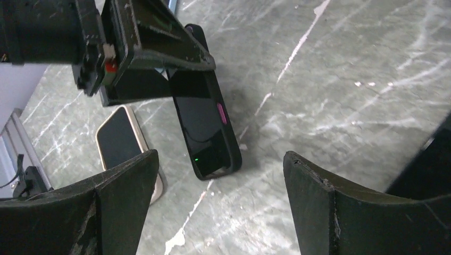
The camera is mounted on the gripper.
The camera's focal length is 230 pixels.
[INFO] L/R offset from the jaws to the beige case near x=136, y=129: left by 4.7 in
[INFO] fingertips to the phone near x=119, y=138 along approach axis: 4.4 in
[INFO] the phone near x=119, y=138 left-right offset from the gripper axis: left by 5.8 in
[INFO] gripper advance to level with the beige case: 4.5 in
